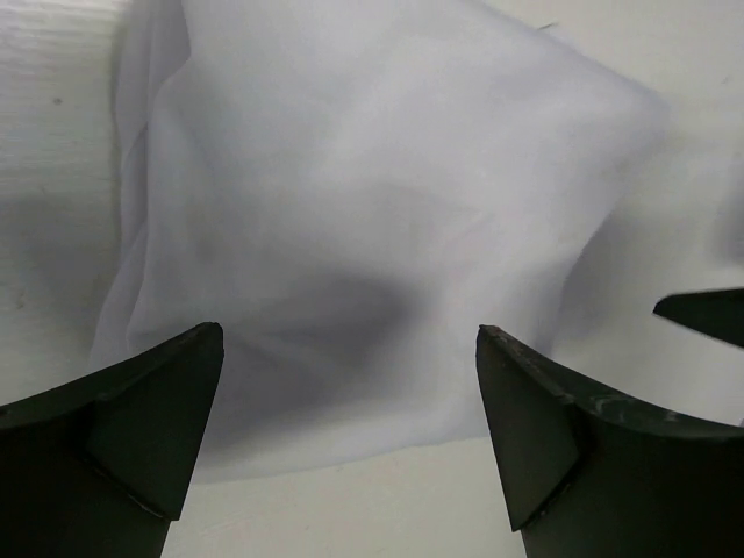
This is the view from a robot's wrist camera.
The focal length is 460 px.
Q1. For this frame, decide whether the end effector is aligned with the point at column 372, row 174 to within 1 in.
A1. Yes

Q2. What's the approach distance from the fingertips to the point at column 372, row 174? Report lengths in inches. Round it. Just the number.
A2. 3

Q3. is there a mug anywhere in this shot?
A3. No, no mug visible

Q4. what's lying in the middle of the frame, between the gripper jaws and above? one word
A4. Cloth

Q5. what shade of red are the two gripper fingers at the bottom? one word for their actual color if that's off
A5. Black

